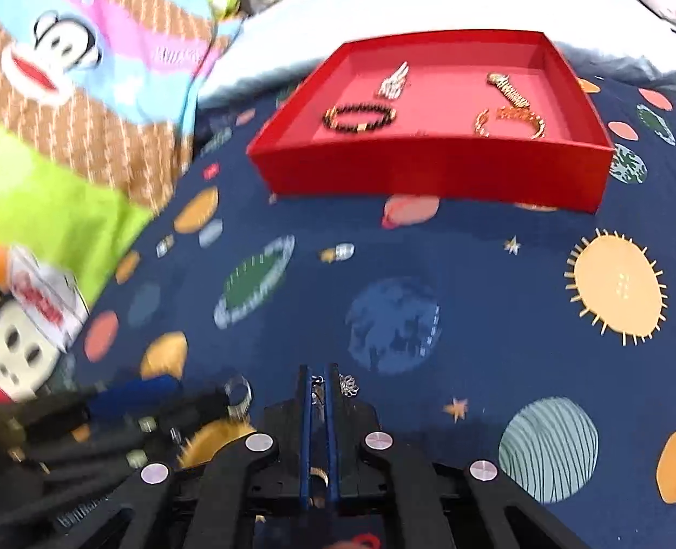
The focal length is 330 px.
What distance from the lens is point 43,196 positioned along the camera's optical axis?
0.297 m

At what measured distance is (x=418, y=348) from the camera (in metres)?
0.158

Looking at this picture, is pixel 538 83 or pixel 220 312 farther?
pixel 538 83

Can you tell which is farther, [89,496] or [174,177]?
[174,177]

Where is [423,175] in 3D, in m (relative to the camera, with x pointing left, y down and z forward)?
(-0.053, -0.061, 0.196)

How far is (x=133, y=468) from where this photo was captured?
0.253ft

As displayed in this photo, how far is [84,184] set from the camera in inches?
13.65

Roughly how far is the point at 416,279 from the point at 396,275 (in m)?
0.012

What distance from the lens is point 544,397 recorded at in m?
0.123

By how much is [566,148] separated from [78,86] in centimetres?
63.0

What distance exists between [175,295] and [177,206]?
0.131 m

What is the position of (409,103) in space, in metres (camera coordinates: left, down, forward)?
(-0.071, -0.167, 0.291)

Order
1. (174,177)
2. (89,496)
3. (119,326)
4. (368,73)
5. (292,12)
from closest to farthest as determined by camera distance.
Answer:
(89,496)
(119,326)
(368,73)
(174,177)
(292,12)

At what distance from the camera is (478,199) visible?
196 millimetres

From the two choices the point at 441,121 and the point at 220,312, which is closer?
the point at 220,312

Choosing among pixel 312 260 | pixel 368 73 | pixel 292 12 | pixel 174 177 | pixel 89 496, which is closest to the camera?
pixel 89 496

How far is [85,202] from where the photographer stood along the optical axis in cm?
34.0

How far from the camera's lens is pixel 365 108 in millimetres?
301

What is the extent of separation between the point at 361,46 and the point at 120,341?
0.404m

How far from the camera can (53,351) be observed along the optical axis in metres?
0.281

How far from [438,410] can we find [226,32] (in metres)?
0.858

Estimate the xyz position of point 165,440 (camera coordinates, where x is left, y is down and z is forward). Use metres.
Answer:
(0.069, 0.066, 0.111)

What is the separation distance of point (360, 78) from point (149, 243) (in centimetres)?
30.9
